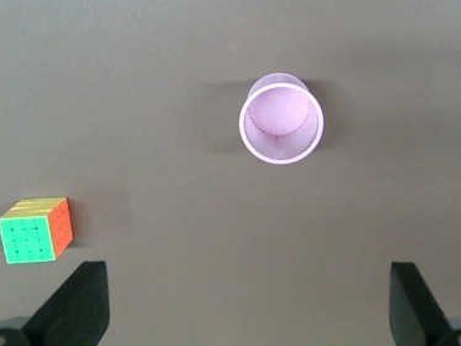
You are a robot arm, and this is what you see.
[request] How far must the end effector travel sideways and vertically to aim directly at the pink cup, in mm? Use a full sentence.
[reply] To aim the arm at the pink cup, jog it 10 mm to the right and 22 mm up.
[request] How much more forward travel do the fingers need to be level with the pink cup, in mm? Use a full sentence.
[reply] Along where the gripper points, the separation between its tips and the pink cup is 436 mm.
